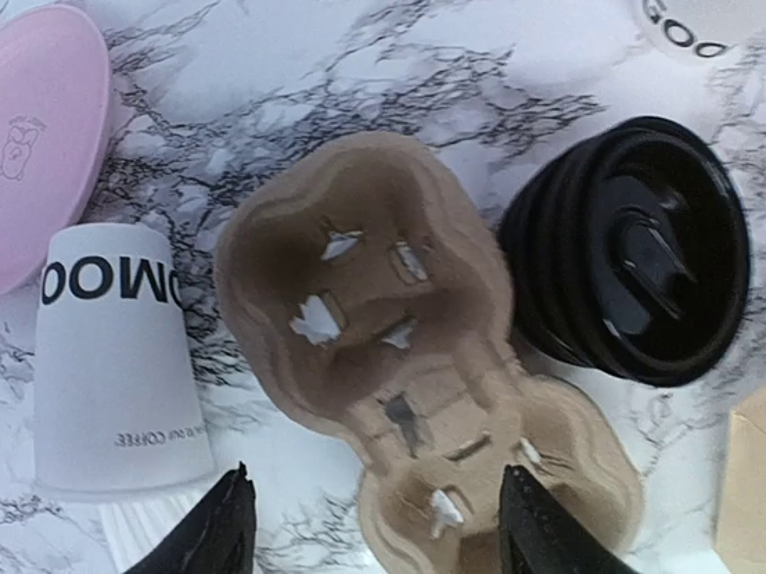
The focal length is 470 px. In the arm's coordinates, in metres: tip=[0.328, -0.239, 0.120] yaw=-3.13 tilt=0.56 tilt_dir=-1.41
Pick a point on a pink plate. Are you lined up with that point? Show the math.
Pink plate: pixel (17, 144)
Going straight down, the gripper lands at: (395, 420)
Offset right in the image ≈ -0.250 m
Offset up in the image ≈ 0.147 m
Image right, in the arm's axes = (cos(yaw), sin(yaw)) = (cos(-3.13), sin(-3.13)) = (-1.000, -0.012)
Image up, in the arm's axes = (-sin(yaw), cos(yaw)) = (0.012, -1.000)
Move = offset right · image right + offset up · image up = -0.250 · (-1.000, -0.012) + 0.147 · (0.012, -1.000) = (0.252, -0.144) m
Goal = tip + move = (0.328, -0.239) + (0.252, -0.144) = (0.580, -0.383) m
Length of the move = √(0.252² + (-0.144)²) = 0.290 m
Lined up (within 0.02 m)? 0.290 ≥ 0.02, so no
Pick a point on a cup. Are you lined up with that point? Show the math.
Cup: pixel (118, 431)
Going straight down, the gripper lands at: (395, 420)
Offset right in the image ≈ -0.100 m
Offset up in the image ≈ -0.005 m
Image right, in the arm's axes = (cos(yaw), sin(yaw)) = (cos(-3.13), sin(-3.13)) = (-1.000, -0.012)
Image up, in the arm's axes = (-sin(yaw), cos(yaw)) = (0.012, -1.000)
Move = offset right · image right + offset up · image up = -0.100 · (-1.000, -0.012) + (-0.005) · (0.012, -1.000) = (0.100, 0.006) m
Goal = tip + move = (0.328, -0.239) + (0.100, 0.006) = (0.428, -0.233) m
Length of the move = √(0.100² + 0.006²) = 0.100 m
Lined up (within 0.02 m)? 0.100 ≥ 0.02, so no
